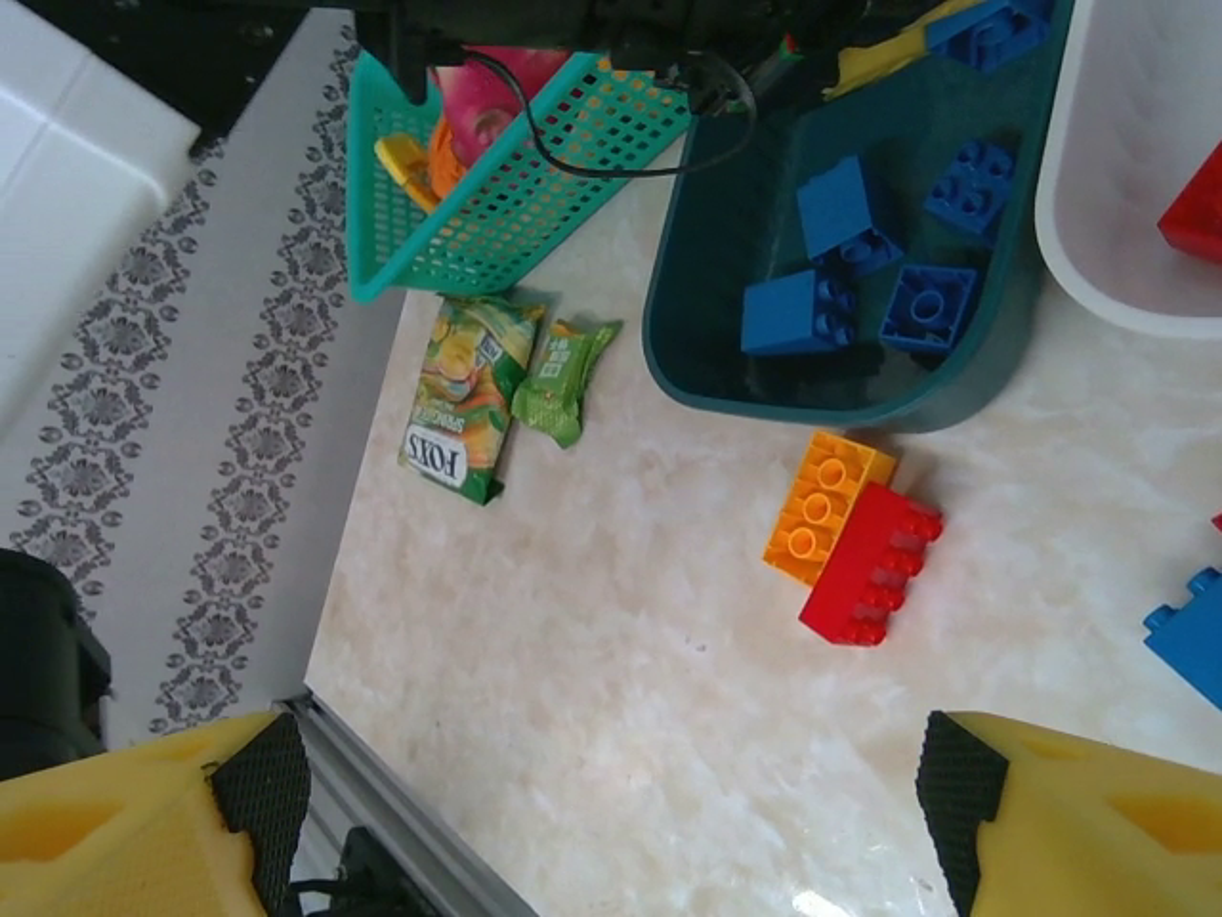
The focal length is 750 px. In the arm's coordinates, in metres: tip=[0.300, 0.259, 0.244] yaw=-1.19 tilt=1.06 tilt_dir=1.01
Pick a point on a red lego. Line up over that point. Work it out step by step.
Red lego: at (871, 564)
Spot straight below the gripper: (1123, 733)
Error right in the image ≈ -0.064 m
Error up in the image ≈ 0.062 m
Image right, in the arm's axes = (cos(yaw), sin(yaw)) = (cos(-1.19), sin(-1.19)) = (0.372, -0.928)
Image up, in the arm's axes = (-sin(yaw), cos(yaw)) = (0.928, 0.372)
Move = error right × image right + error up × image up = -0.064 × (0.372, -0.928) + 0.062 × (0.928, 0.372) = (0.034, 0.082) m
Goal = tip + move = (0.300, 0.259) + (0.034, 0.082) = (0.334, 0.341) m
Length of the move = √(0.034² + 0.082²) = 0.089 m
Already lined up (within 0.02 m)? 0.089 ≥ 0.02, so no
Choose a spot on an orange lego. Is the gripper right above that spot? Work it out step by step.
Orange lego: at (821, 501)
Spot straight below the gripper: (1123, 733)
Error right in the image ≈ -0.091 m
Error up in the image ≈ 0.096 m
Image right, in the arm's axes = (cos(yaw), sin(yaw)) = (cos(-1.19), sin(-1.19)) = (0.372, -0.928)
Image up, in the arm's axes = (-sin(yaw), cos(yaw)) = (0.928, 0.372)
Move = error right × image right + error up × image up = -0.091 × (0.372, -0.928) + 0.096 × (0.928, 0.372) = (0.055, 0.120) m
Goal = tip + move = (0.300, 0.259) + (0.055, 0.120) = (0.355, 0.379) m
Length of the move = √(0.055² + 0.120²) = 0.132 m
Lined up (within 0.02 m)? 0.132 ≥ 0.02, so no
